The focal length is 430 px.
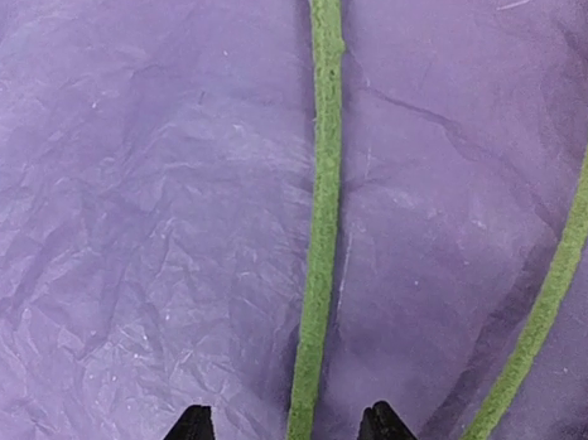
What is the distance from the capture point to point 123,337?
121 millimetres

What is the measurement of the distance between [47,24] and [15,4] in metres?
0.02

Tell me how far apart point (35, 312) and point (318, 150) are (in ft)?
0.35

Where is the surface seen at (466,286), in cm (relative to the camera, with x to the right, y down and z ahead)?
(4.5, 1.7, 10.5)

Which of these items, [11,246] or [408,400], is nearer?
[408,400]

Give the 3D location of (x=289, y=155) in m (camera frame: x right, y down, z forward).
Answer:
(-0.001, -0.017, 0.115)

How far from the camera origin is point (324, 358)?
0.11 metres

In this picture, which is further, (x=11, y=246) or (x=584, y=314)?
(x=11, y=246)

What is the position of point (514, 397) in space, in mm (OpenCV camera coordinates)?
(61, 49, 101)

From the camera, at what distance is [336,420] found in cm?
11.0

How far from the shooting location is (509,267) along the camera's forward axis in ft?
0.34

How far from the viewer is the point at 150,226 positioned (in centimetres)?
12.1

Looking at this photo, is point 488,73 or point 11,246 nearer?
point 488,73

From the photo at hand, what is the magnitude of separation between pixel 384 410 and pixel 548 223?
0.06 m

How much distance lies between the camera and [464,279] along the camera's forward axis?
0.10m

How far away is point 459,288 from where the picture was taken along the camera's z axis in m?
0.10

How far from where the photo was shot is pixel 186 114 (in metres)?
0.12

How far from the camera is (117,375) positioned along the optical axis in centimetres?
12.1

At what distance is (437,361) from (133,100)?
4.58 inches

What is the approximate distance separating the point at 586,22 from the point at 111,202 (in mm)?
157

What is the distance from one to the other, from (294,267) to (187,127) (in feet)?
0.17
